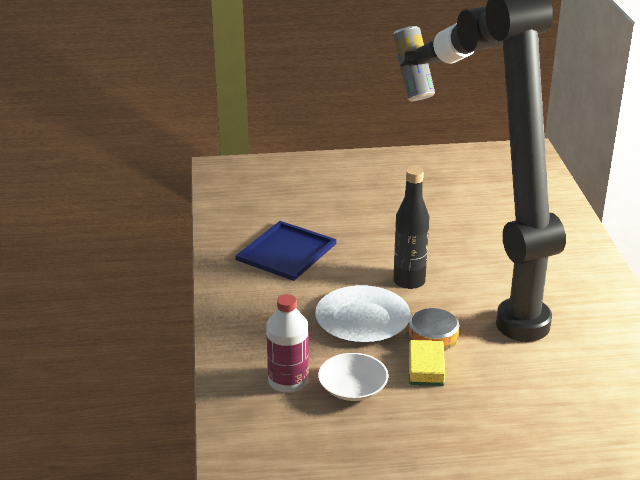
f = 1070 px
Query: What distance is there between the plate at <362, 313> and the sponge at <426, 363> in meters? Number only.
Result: 0.20
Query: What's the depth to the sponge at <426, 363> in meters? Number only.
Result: 1.74
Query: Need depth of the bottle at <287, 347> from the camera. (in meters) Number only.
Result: 1.68
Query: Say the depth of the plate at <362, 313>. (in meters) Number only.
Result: 1.90
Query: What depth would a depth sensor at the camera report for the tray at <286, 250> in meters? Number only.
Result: 2.07
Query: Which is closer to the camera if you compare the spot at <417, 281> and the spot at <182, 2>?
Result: spot at <417, 281>
